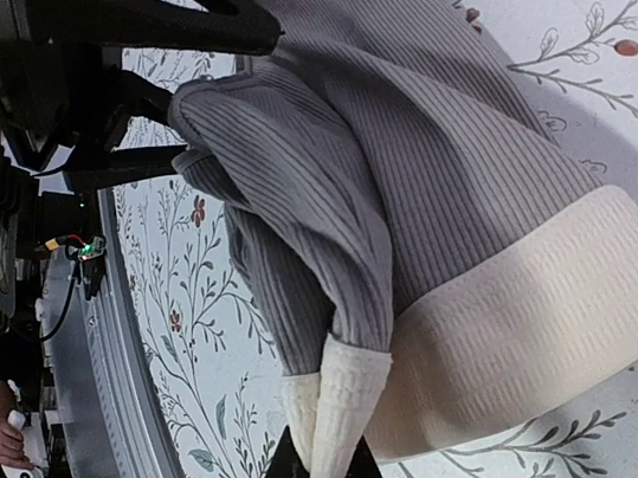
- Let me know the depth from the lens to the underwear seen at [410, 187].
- The depth is 0.108 m.
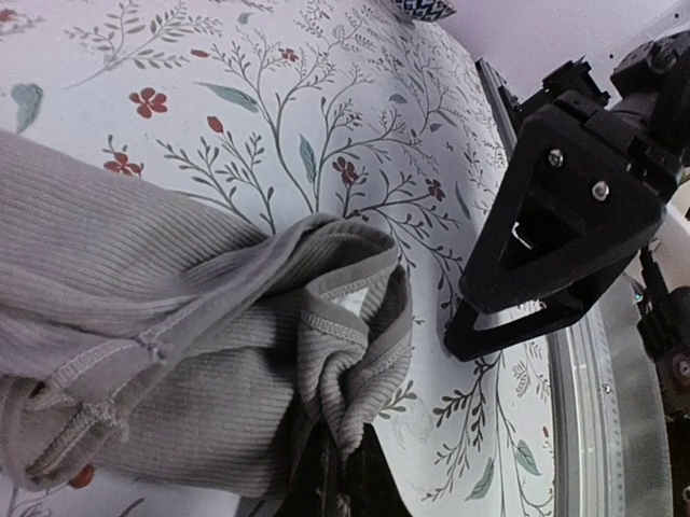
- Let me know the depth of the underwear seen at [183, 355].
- The depth is 0.081 m.
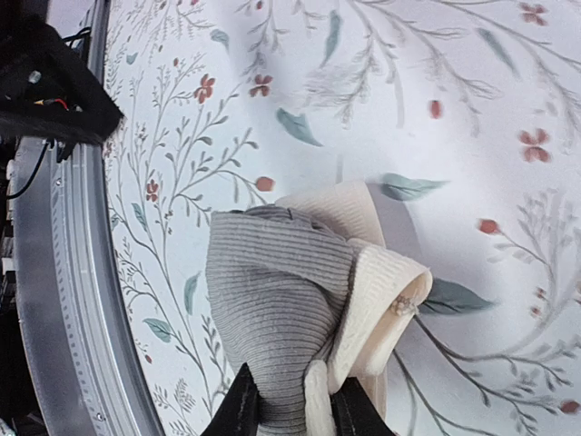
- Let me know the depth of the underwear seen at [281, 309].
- The depth is 0.081 m.
